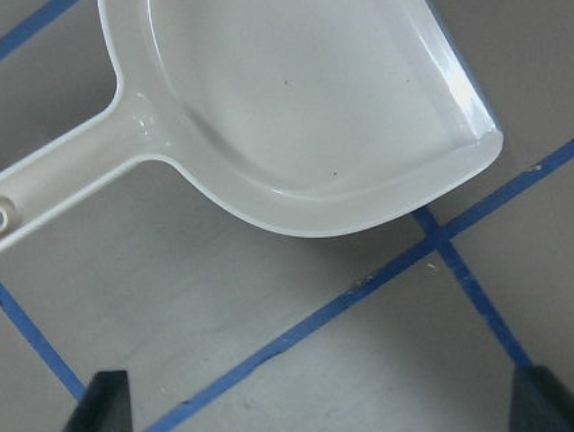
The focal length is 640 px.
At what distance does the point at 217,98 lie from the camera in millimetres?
368

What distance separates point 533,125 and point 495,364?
14.9 cm

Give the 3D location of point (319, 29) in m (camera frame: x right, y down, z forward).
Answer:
(0.019, -0.107, 0.364)

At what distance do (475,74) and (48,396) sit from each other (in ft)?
1.07

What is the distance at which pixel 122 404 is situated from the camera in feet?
0.45

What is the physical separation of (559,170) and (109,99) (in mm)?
270

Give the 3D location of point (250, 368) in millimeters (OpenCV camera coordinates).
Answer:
(-23, 96, 398)

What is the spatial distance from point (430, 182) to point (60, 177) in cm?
19.7

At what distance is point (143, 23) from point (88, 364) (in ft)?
0.69

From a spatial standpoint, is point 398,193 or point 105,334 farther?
point 105,334

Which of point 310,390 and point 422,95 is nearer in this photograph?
point 422,95

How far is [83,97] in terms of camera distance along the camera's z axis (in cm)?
36.9

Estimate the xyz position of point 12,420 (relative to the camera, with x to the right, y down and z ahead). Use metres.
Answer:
(-0.175, 0.130, 0.400)

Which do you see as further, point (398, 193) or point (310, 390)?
point (310, 390)

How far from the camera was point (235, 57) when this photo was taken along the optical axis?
14.38 inches

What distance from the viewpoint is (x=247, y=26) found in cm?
36.3

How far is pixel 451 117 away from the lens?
37.3 cm

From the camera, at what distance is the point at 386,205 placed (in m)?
0.35

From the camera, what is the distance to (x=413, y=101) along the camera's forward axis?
0.37m

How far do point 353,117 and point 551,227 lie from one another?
0.14 meters

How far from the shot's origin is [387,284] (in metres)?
0.39
